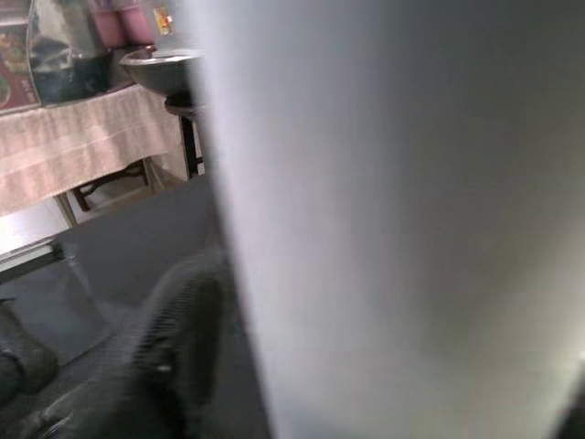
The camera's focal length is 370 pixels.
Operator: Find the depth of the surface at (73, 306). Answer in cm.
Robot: 25.6 centimetres.
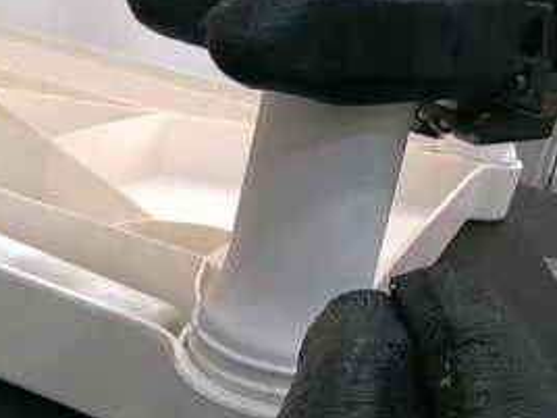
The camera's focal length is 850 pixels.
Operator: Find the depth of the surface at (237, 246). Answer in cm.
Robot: 20.3 centimetres.
